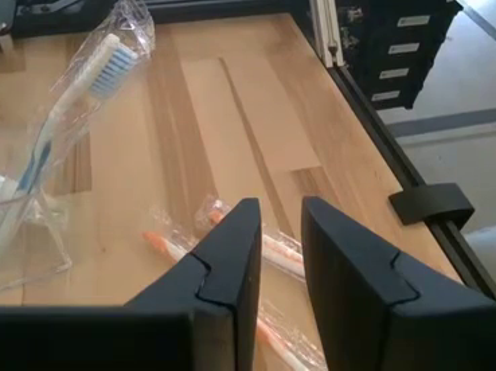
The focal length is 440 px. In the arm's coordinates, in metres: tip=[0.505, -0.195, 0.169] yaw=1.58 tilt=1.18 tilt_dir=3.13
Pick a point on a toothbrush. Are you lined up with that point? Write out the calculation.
Toothbrush: at (112, 61)
Spot straight below the gripper: below the picture
Offset right in the picture ~ -0.065 m
Offset up in the picture ~ 0.087 m
Picture right, in the arm's axes = (cos(yaw), sin(yaw)) = (cos(1.58), sin(1.58)) = (-0.009, 1.000)
Picture up, in the arm's axes = (-sin(yaw), cos(yaw)) = (-1.000, -0.009)
Move = offset right * picture right + offset up * picture up = -0.065 * (-0.009, 1.000) + 0.087 * (-1.000, -0.009) = (-0.086, -0.066) m
Goal = tip + move = (0.505, -0.195) + (-0.086, -0.066) = (0.419, -0.261) m
Length of the move = sqrt((-0.086)**2 + (-0.066)**2) = 0.108 m
Lined up (within 0.02 m)? 0.108 >= 0.02, so no
